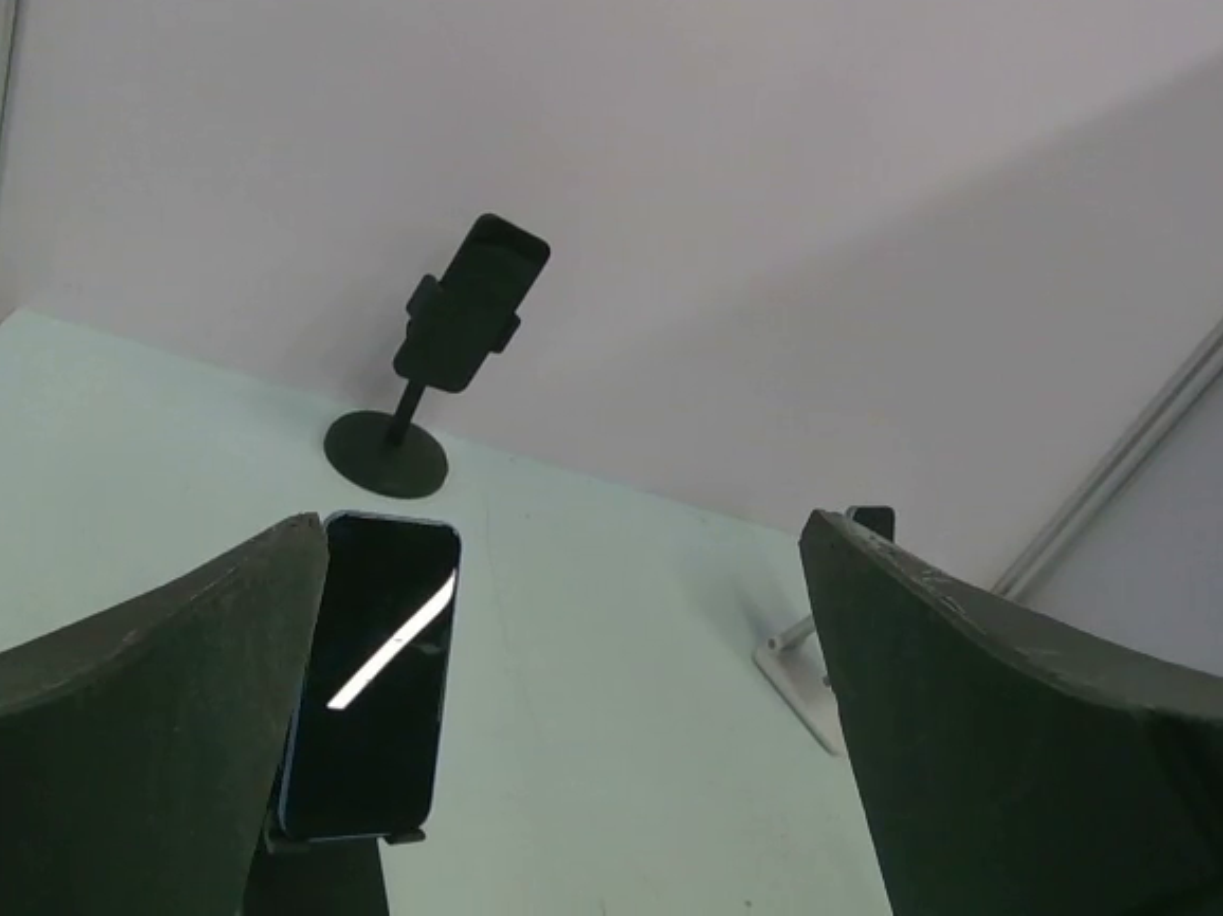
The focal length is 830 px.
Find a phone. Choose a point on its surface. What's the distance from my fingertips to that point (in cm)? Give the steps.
Where the fingertips would meet: pixel (559, 513), depth ≈ 14.9 cm
Phone: pixel (358, 768), depth ≈ 38.3 cm
Forward = object depth - fingertip depth = 38.3 - 14.9 = 23.4 cm
Right of the fingertips ≈ -9.7 cm
Down from the fingertips ≈ 14.7 cm
Straight-line distance = √(forward² + right² + down²) = √(23.4² + (-9.7)² + 14.7²) = 29.3 cm
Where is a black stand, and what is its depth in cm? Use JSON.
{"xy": [381, 451], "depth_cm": 74.0}
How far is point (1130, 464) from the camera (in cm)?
96.0
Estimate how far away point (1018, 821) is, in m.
0.08
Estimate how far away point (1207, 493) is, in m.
0.89
